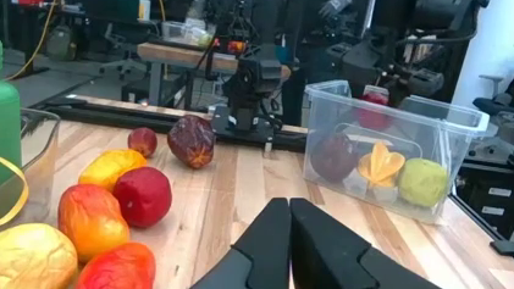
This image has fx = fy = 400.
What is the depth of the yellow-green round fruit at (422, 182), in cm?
52.8
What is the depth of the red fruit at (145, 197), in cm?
44.1
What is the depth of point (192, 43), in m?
2.233
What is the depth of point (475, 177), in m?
0.776
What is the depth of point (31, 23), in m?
4.406
